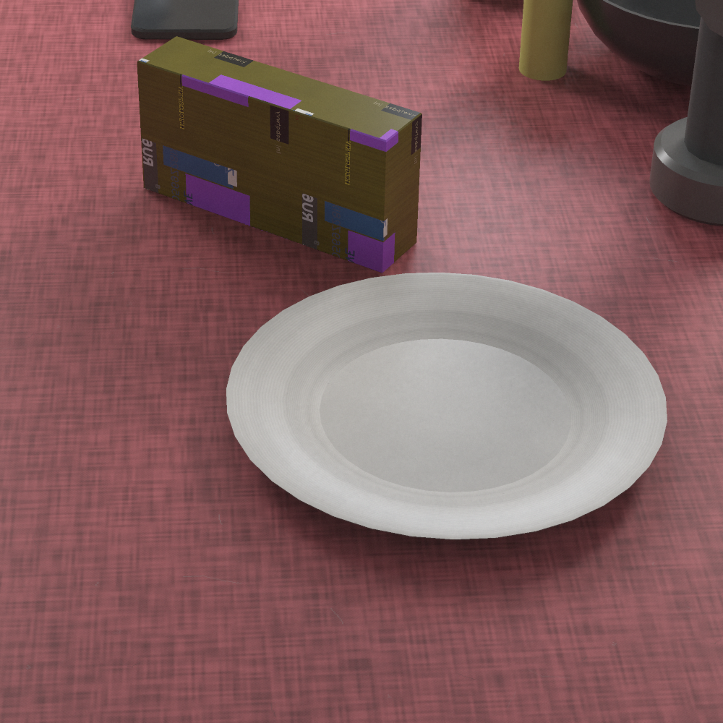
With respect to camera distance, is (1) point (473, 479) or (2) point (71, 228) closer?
(1) point (473, 479)

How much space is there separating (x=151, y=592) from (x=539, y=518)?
0.196 meters

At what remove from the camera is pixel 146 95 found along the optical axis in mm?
1202

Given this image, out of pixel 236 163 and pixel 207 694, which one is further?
pixel 236 163

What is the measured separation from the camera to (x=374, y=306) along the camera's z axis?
1.121 metres

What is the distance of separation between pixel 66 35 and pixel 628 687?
0.735m

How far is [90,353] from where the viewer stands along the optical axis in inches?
43.25

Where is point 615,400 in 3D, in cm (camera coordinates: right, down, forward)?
(13.8, 2.1, 105.4)

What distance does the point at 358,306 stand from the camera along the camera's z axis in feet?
3.671

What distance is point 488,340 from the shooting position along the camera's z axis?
1108mm

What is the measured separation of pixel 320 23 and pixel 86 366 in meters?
0.453

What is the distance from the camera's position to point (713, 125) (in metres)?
1.202

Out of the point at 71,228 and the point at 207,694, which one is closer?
the point at 207,694

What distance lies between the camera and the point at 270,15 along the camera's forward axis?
145.1cm

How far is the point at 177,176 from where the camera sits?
1.223 m

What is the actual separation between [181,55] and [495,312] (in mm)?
260

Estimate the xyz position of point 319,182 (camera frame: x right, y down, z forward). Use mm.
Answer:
(-25, -107, 1160)
